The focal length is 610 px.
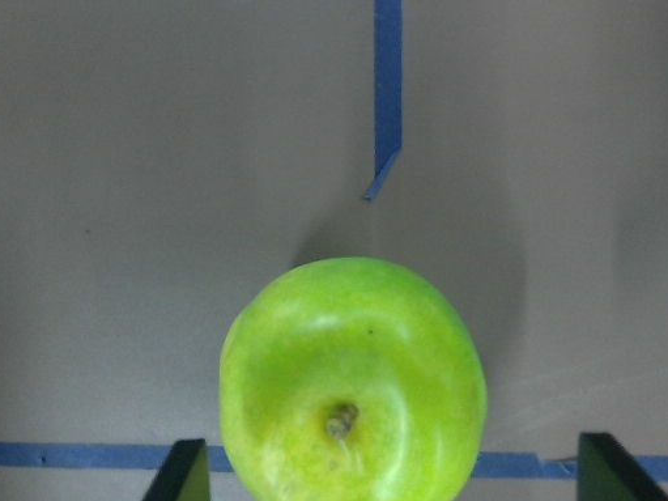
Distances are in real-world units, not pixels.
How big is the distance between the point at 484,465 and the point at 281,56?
0.167m

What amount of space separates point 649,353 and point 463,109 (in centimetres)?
11.0

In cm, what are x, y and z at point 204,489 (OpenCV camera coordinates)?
(-3.0, 5.6, 14.5)

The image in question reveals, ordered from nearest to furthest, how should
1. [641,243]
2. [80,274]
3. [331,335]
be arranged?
[331,335]
[641,243]
[80,274]

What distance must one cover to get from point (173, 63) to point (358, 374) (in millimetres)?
133

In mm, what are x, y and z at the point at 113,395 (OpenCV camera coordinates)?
(-85, 56, 238)

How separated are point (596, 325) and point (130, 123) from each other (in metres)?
0.185

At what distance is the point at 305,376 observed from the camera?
0.560ft

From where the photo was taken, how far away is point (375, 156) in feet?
0.714

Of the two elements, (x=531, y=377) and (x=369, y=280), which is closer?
(x=369, y=280)

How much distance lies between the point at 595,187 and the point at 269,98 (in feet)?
0.394

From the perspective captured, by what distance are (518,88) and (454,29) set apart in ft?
0.100

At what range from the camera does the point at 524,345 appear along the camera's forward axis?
0.221m

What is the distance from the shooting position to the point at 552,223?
215mm

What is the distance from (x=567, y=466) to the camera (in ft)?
0.736

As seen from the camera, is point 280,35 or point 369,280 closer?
point 369,280

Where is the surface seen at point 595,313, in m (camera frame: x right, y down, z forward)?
(0.093, 0.022, 0.217)

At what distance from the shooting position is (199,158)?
0.224 meters

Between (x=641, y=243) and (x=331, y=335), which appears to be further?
(x=641, y=243)

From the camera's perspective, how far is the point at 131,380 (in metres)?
0.236

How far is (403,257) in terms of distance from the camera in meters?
0.221

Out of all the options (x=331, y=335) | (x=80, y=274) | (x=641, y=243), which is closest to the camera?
(x=331, y=335)

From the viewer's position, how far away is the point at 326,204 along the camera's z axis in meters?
0.221
